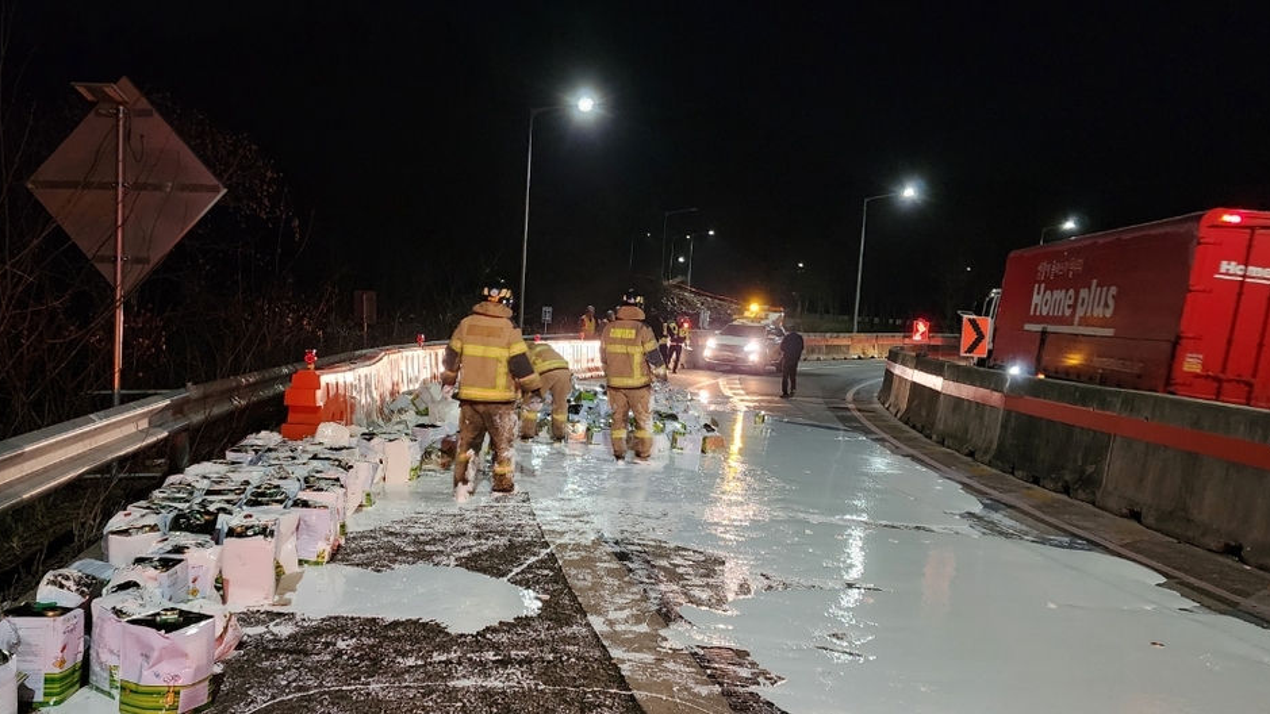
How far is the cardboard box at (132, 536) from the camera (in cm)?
477.7
